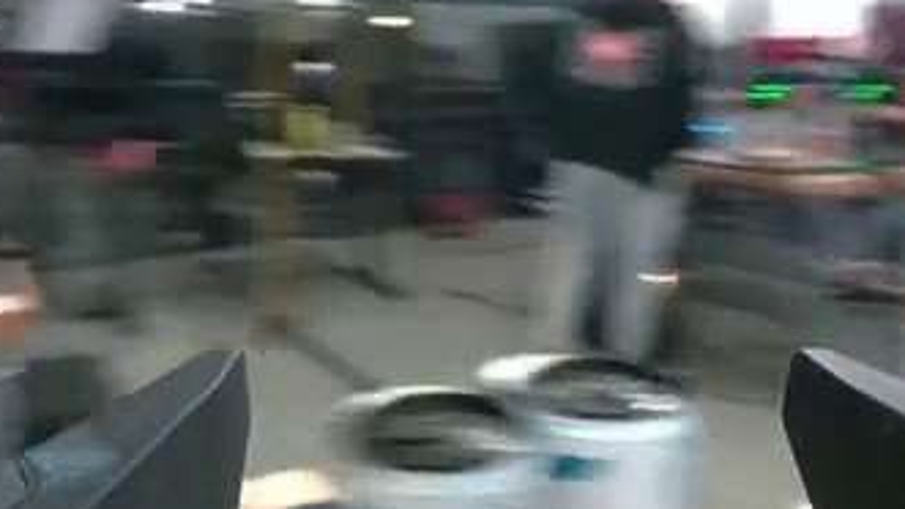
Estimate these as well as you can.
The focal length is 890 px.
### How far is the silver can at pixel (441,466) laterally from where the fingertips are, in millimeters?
Left: 15 millimeters.

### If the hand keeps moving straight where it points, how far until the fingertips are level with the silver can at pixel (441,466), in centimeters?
Around 10.3 centimeters.

